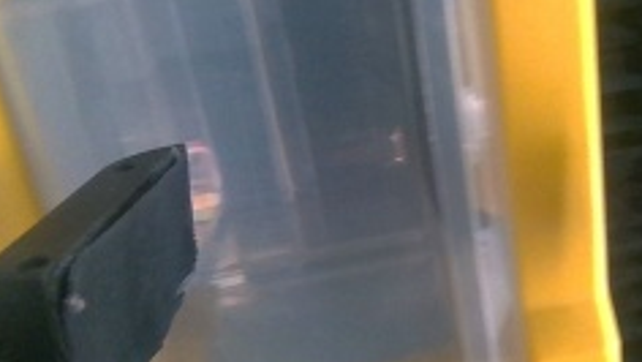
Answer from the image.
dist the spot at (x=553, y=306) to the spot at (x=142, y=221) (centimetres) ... 7.2
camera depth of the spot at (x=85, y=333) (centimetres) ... 6.8
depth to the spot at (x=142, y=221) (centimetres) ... 8.0
